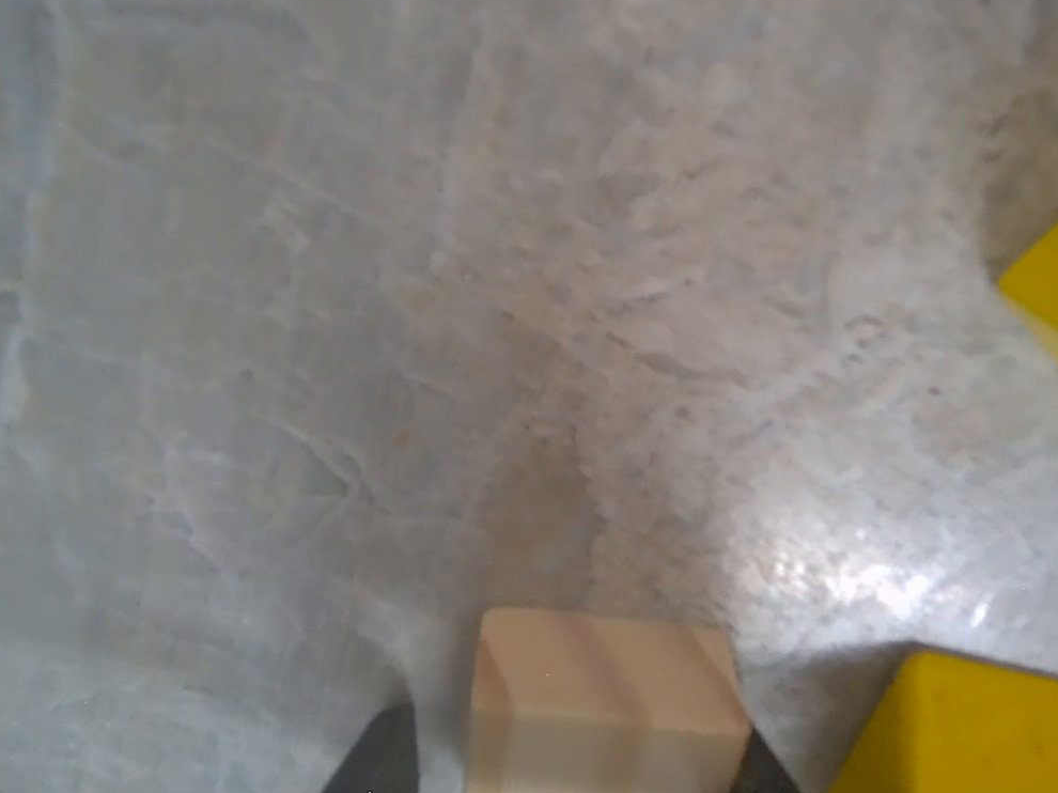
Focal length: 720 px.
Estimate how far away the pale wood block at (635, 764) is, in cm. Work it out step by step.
Physical size ≈ 2.9 cm
Edge pixels: (468, 751), (736, 773)
Apparent size = √((736 - 468)² + (773 - 751)²) = 269 px
Depth = focal length × physical size / apparent size = 720 × 2.9 / 269 = 7.8 cm
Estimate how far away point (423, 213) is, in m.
0.070
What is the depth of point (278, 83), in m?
0.066
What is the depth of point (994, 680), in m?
0.090
